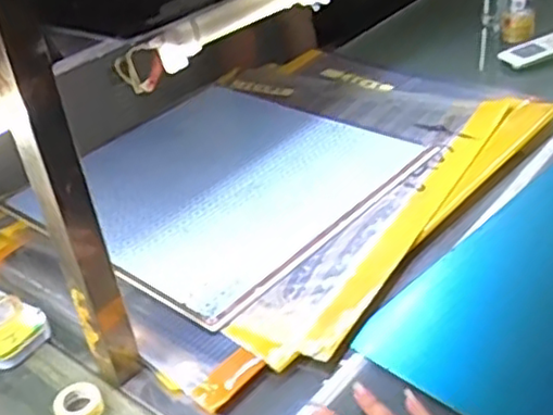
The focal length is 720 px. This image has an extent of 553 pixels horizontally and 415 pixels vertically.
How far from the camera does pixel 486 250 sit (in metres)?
0.788

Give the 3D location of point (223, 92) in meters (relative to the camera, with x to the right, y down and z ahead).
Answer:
(-0.076, -0.164, 1.035)

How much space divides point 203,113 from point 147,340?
430 millimetres

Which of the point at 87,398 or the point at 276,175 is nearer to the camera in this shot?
the point at 87,398

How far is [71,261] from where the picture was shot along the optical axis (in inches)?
21.64

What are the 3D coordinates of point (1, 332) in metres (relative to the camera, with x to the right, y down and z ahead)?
(-0.248, 0.113, 0.649)

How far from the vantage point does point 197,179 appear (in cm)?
87.0

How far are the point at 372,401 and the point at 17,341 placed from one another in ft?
1.049

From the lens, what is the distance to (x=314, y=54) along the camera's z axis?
1.075 m

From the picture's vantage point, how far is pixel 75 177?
0.524 m

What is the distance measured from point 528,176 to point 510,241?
0.077 m

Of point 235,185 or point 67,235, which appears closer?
point 67,235

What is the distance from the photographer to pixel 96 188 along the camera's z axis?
2.830ft

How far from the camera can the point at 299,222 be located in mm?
773

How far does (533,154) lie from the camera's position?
0.811 metres

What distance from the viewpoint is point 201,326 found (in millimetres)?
657

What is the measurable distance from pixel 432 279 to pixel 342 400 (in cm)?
22.3

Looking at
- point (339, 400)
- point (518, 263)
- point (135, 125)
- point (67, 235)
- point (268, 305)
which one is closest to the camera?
point (67, 235)

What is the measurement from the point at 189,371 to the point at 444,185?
1.136 feet

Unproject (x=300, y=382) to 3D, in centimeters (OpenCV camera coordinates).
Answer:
(2.0, 14.9, 61.3)

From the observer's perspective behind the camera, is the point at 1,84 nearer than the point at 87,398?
Yes

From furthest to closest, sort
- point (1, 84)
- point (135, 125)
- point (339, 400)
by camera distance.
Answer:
point (135, 125), point (339, 400), point (1, 84)

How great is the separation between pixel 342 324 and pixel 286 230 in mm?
154
